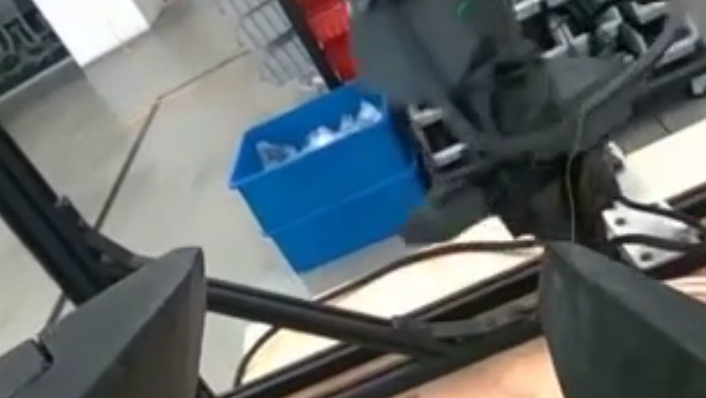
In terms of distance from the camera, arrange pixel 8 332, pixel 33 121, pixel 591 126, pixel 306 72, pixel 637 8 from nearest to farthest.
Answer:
pixel 591 126 → pixel 637 8 → pixel 306 72 → pixel 8 332 → pixel 33 121

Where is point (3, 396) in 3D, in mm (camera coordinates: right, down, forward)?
(-29, 17, 62)

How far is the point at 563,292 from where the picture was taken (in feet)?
0.333

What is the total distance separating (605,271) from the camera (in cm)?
9.7

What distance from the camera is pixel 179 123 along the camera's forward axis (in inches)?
167.23

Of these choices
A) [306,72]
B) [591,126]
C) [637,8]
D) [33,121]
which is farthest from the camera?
[33,121]

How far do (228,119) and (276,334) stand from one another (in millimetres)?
3231

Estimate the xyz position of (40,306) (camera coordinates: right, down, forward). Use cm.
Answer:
(-138.0, 47.3, 325.8)

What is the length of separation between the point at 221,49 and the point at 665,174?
4.507 m

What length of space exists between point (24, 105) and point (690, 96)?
15.366 ft

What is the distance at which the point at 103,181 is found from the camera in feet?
13.323

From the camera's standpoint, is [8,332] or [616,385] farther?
[8,332]

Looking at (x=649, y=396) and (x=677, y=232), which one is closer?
(x=649, y=396)

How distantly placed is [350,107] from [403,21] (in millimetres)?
2162

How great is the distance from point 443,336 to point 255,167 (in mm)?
1946

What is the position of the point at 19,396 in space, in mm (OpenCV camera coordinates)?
(-28, 17, 62)

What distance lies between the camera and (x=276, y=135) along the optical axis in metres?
2.602

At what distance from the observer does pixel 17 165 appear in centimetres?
54.8

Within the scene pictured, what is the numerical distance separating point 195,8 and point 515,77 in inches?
217.64

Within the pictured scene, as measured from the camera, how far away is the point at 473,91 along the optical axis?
39.6cm

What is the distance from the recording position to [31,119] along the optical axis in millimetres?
5209

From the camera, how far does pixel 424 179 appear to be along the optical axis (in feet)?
7.848

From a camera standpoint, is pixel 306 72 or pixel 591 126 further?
pixel 306 72
